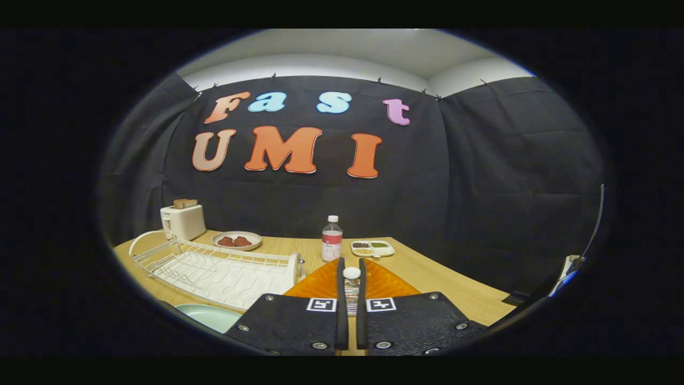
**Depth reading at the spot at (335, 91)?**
724 mm or so.

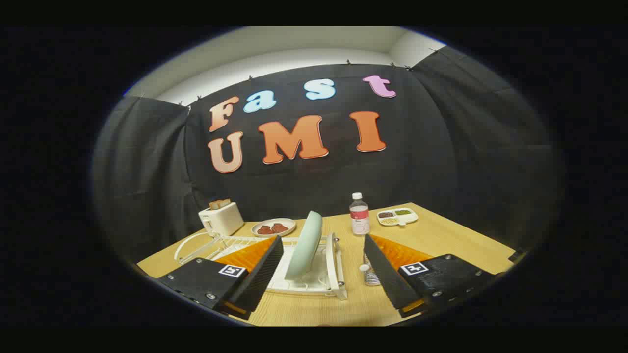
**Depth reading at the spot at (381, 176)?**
718 mm or so.

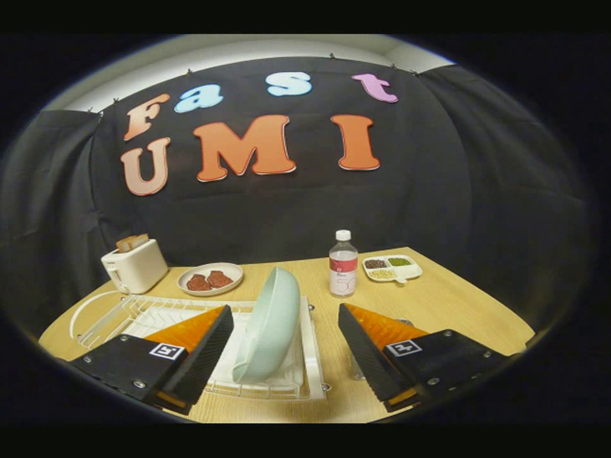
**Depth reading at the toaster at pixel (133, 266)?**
421 mm or so.

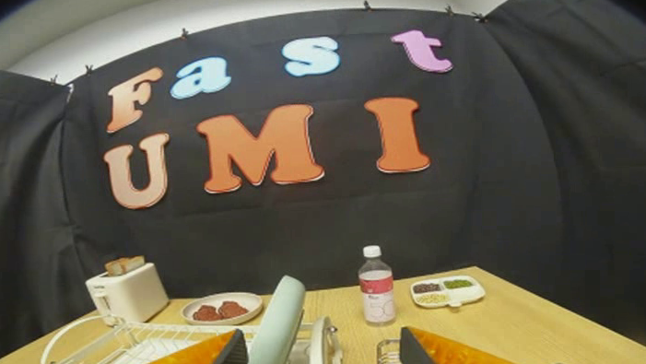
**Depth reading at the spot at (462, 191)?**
755 mm or so.

